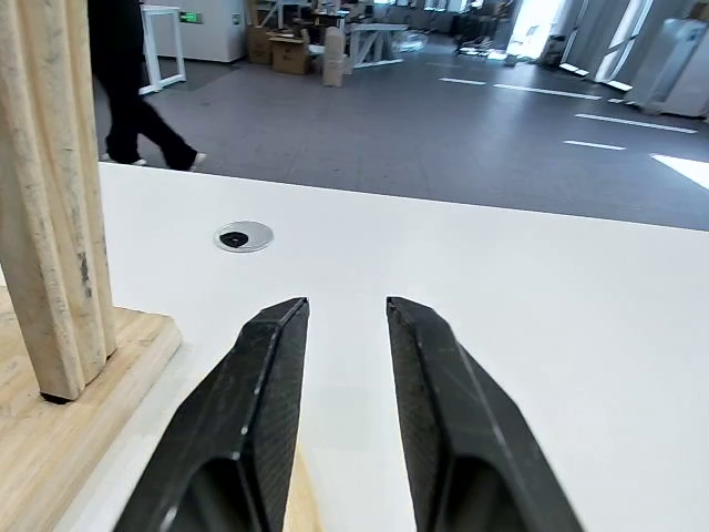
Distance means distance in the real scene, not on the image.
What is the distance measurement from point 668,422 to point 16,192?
36.9 cm

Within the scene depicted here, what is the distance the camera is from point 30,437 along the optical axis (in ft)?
0.52

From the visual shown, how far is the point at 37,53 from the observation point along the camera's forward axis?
0.307 ft

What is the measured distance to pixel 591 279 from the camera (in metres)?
0.35

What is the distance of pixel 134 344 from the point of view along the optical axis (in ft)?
0.68

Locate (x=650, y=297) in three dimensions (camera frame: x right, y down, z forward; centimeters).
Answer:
(29.8, 1.0, 33.3)

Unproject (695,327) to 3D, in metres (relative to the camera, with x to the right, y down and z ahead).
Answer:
(0.316, 0.037, 0.306)

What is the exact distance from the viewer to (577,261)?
373mm

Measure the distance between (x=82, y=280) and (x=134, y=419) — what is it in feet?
0.32

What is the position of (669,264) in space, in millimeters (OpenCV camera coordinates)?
(365, -26, 383)

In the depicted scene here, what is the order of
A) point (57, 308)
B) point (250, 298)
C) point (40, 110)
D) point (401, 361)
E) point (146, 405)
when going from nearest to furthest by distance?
point (401, 361) < point (40, 110) < point (57, 308) < point (146, 405) < point (250, 298)

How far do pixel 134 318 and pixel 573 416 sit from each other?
11.74 inches

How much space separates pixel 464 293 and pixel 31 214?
29.7cm

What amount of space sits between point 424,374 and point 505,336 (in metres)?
0.24

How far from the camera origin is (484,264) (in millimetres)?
353

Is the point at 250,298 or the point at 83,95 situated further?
the point at 250,298

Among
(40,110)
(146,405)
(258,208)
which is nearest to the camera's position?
(40,110)

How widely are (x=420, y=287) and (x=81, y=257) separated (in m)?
0.25

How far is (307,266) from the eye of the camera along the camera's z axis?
12.81 inches

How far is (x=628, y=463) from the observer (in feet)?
0.67

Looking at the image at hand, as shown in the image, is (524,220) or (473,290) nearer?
(473,290)

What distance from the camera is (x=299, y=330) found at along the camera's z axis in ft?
0.30

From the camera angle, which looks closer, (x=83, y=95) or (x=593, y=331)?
(x=83, y=95)
